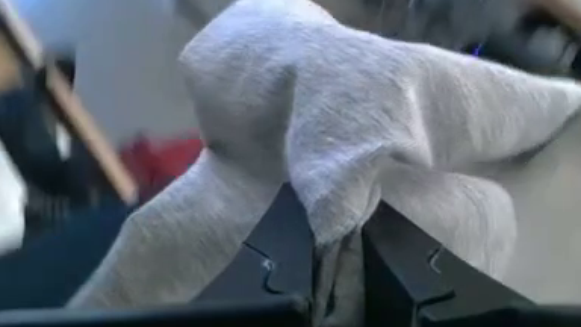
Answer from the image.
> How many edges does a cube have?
Twelve edges
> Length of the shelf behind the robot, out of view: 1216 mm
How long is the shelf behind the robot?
The shelf behind the robot is 1216 mm long.
> What's the distance from my viewpoint to point [487, 15]? Answer in inches. No need to be exact.
105 inches
> am i right that the light garment near [329, 205] is further from camera than point [500, 288]
Yep
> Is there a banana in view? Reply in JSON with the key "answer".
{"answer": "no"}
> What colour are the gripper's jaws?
The gripper's jaws are black.
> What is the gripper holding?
A light grey piece of fabric
